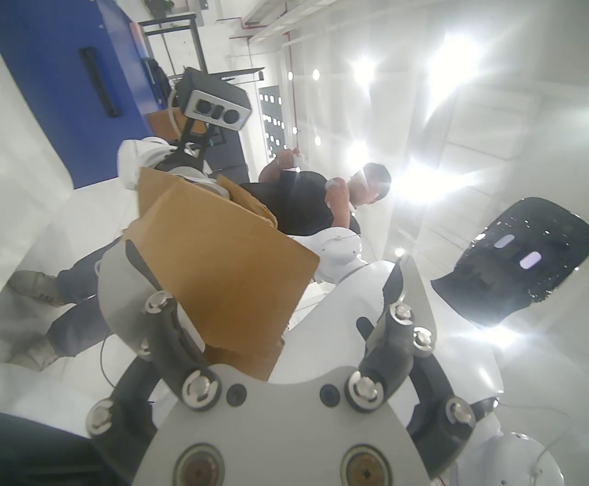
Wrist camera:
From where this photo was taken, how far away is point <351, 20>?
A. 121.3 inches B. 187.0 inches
B
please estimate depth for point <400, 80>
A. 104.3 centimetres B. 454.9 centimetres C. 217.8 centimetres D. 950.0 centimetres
B
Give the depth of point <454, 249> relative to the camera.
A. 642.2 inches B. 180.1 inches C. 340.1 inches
B
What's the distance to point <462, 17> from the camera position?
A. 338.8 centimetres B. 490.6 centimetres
A
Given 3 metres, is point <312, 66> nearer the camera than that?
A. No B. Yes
A
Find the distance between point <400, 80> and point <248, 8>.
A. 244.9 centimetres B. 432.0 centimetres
B
